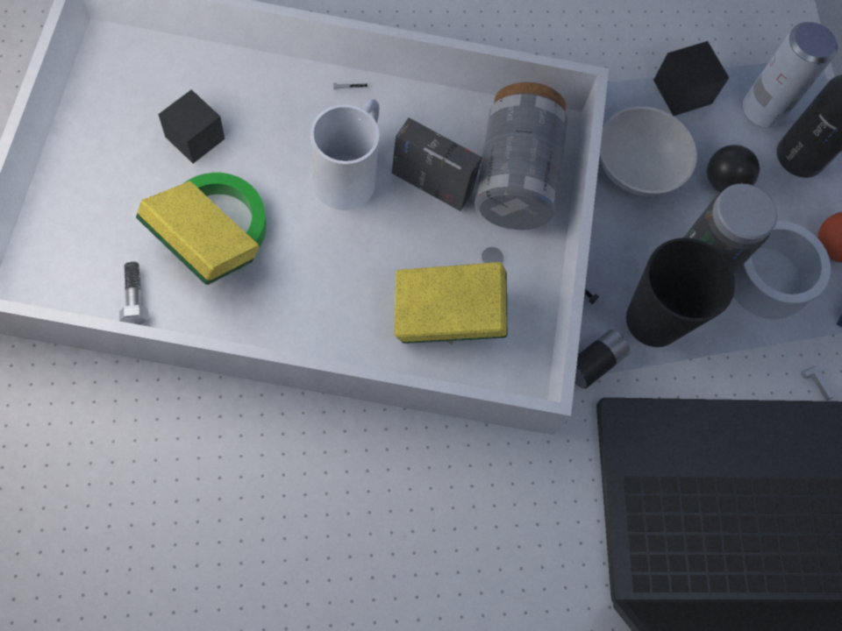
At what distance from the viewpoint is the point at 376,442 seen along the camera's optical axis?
0.954m

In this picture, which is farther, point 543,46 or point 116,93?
point 543,46

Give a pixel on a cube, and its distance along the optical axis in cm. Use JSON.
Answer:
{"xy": [192, 126], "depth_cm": 100.9}

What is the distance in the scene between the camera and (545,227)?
1.053 meters

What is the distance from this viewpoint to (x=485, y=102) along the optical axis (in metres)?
1.105

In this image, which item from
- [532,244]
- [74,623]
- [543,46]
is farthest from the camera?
[543,46]

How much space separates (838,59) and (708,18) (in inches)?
39.50

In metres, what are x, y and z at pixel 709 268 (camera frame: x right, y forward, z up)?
(0.288, 0.955, 0.047)

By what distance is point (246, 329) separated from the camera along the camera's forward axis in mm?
981

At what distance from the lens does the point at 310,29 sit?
3.455 ft

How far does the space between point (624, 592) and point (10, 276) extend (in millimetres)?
689

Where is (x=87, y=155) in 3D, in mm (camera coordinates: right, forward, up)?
(-362, 1037, 174)

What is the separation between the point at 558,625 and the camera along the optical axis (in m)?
0.905

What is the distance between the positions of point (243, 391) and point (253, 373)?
0.028m

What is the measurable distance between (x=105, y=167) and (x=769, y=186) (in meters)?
0.745

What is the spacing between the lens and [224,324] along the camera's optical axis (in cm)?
98.1

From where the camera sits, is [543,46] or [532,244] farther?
[543,46]

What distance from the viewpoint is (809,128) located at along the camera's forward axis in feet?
3.427

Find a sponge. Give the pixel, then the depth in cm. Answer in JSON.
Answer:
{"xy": [196, 232], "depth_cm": 94.0}
